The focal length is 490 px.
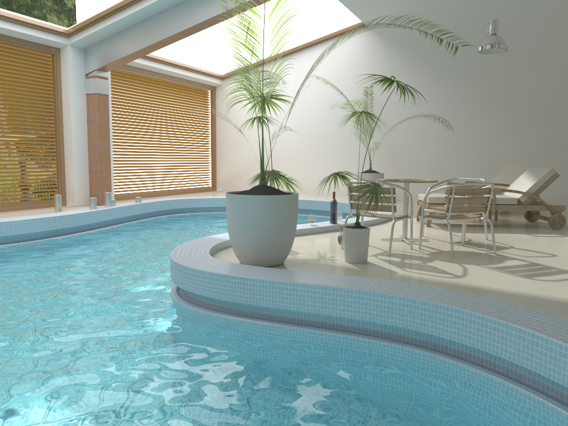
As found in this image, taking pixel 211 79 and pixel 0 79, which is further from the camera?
pixel 211 79

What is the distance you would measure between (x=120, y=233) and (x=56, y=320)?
14.4 ft

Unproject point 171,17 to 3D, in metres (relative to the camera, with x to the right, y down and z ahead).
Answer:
(-1.98, -3.43, 8.64)

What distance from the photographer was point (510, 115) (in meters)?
11.0

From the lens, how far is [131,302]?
4.14 metres

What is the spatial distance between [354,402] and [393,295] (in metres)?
0.92

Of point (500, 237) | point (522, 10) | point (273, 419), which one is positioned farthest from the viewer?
point (522, 10)

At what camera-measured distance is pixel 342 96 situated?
41.2 feet

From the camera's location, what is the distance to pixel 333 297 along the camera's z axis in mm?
3393

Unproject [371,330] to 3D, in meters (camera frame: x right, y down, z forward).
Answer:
(0.61, 0.81, 3.40)

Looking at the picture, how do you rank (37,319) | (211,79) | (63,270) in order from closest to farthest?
(37,319)
(63,270)
(211,79)

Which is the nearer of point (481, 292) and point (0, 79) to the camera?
point (481, 292)

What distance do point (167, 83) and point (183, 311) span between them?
983cm

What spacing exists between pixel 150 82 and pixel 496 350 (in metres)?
11.0

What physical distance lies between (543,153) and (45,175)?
10352 mm

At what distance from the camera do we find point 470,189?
194 inches

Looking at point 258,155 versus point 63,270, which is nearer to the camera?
point 63,270

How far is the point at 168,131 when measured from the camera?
12.8 meters

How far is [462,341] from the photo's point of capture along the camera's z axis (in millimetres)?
2900

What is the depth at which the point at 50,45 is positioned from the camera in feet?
29.9

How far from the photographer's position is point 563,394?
97.7 inches

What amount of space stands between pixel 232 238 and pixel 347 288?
1.35 m

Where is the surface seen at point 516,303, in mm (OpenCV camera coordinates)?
(1551, 606, 3286)
